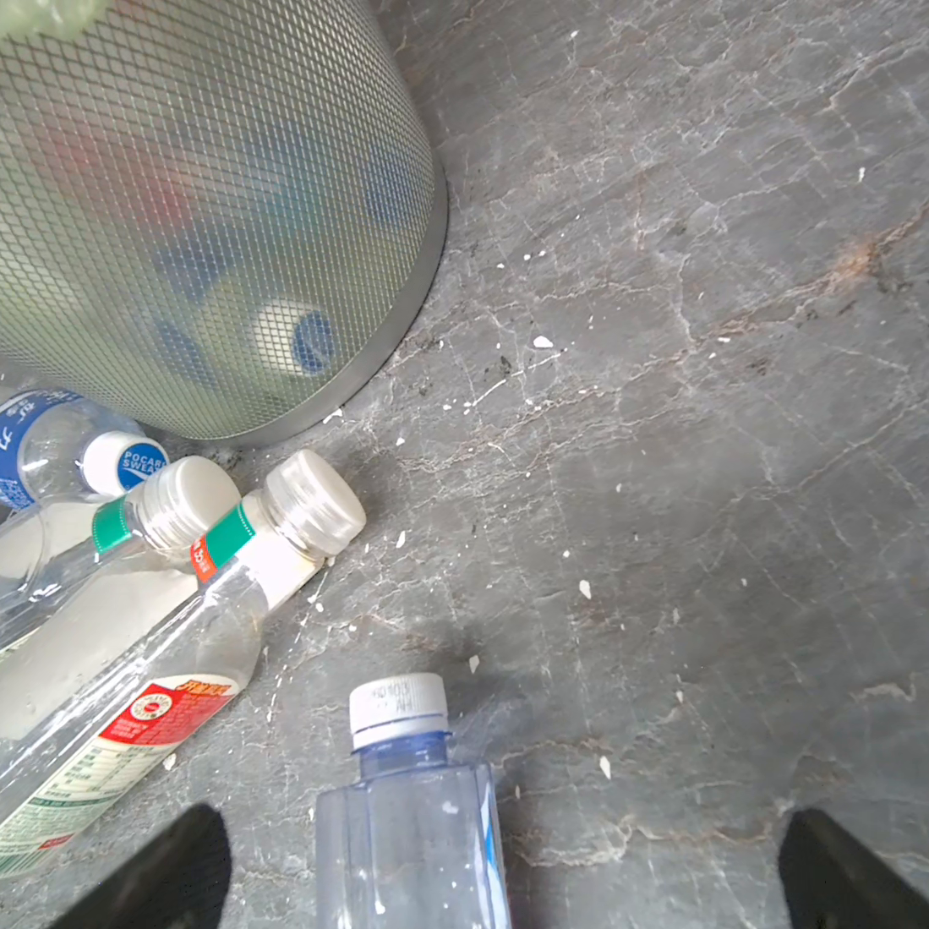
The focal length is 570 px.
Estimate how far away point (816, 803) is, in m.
0.16
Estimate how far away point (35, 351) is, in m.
0.22
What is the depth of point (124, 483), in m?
0.27
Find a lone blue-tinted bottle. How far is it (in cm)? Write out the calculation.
Pixel: (409, 860)
Opposite edges: (314, 846), (501, 842)
Size in pixels = √((501 − 314)² + (846 − 842)²) = 187 px
Physical size ≈ 5.4 cm
Depth = focal length × physical size / size in pixels = 570 × 5.4 / 187 = 16.5 cm
